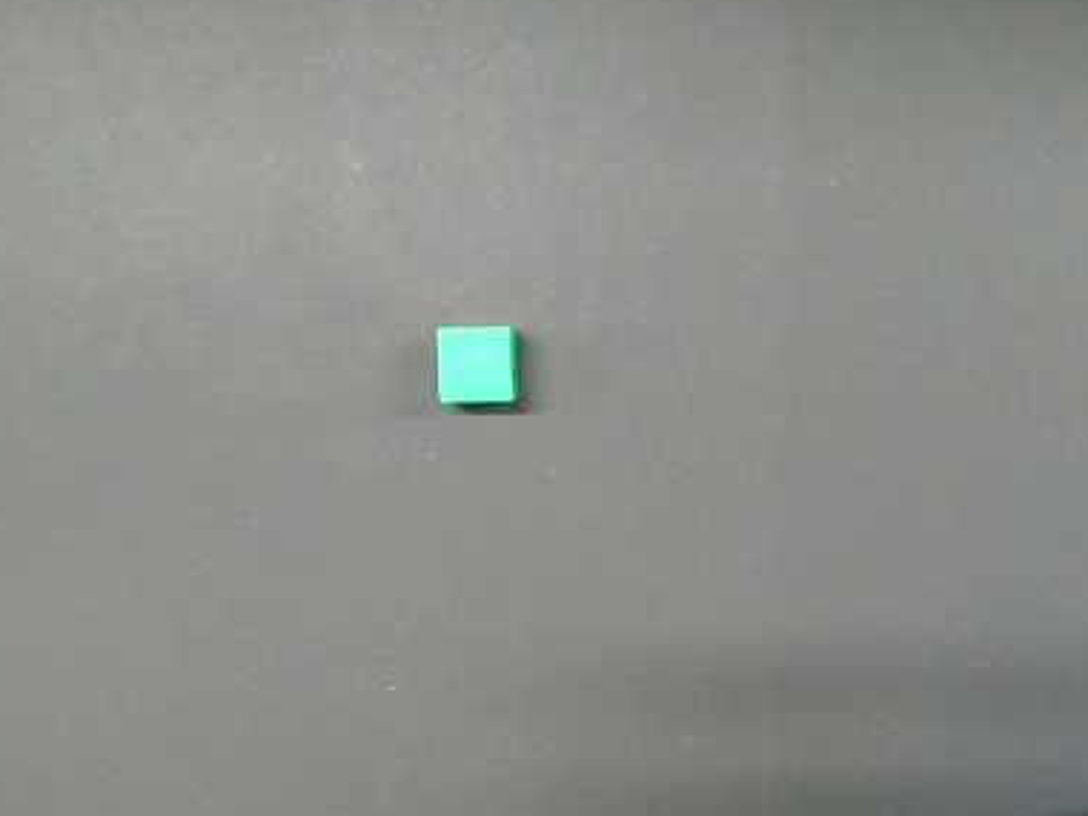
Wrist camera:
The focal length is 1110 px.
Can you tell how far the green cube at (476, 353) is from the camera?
21.2 inches
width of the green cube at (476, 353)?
1.5 inches
